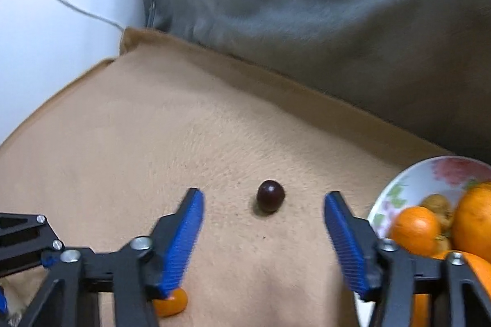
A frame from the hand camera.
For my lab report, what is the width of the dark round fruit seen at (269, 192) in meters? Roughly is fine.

0.02

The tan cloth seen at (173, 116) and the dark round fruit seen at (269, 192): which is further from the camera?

tan cloth

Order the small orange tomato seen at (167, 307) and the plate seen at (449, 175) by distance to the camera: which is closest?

small orange tomato

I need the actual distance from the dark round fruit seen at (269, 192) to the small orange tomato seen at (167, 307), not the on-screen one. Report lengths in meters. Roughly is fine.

0.11

